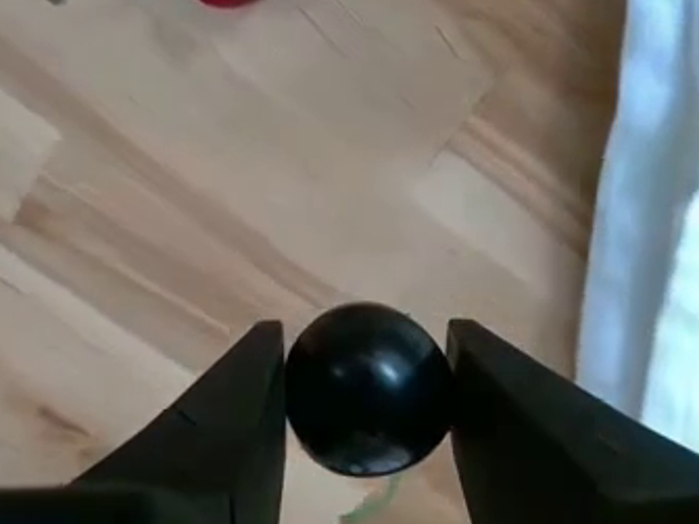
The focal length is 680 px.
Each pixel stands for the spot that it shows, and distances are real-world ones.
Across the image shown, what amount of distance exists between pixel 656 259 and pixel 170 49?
5.41 inches

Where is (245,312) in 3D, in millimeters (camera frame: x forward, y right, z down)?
(207, -32, 15)

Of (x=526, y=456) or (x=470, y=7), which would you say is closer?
(x=526, y=456)

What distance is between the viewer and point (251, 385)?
8.1 cm

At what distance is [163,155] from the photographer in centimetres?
18.8

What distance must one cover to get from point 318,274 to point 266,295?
1.8cm

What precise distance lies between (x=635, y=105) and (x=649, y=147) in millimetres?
11

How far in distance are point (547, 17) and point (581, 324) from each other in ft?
0.271

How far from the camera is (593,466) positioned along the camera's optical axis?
0.210ft

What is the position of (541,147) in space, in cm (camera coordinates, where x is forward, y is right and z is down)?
(18.2, 5.1, -3.1)

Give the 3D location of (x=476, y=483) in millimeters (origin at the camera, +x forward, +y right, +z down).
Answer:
(89, 16, 28)

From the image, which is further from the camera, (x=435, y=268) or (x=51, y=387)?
(x=51, y=387)

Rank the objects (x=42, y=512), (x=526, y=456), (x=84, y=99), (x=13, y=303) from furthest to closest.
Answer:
(x=13, y=303), (x=84, y=99), (x=526, y=456), (x=42, y=512)

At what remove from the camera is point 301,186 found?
19.0 cm

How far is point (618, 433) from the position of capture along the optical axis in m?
0.071

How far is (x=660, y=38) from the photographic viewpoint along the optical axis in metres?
0.157

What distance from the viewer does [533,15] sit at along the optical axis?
169mm

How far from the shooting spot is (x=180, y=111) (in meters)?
0.183

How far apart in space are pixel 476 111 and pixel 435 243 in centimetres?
3.9

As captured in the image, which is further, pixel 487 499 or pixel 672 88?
pixel 672 88

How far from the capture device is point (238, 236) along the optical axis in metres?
0.197

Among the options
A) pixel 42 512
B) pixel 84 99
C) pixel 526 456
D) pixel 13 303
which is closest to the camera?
pixel 42 512

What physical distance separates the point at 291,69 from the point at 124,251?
0.246ft
